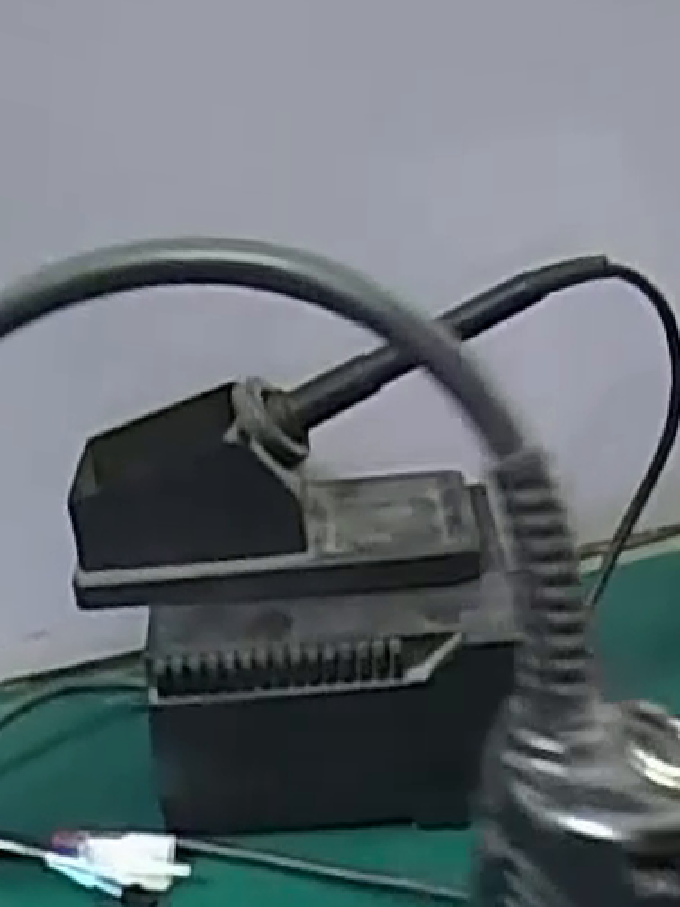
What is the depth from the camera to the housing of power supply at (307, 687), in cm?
53.5
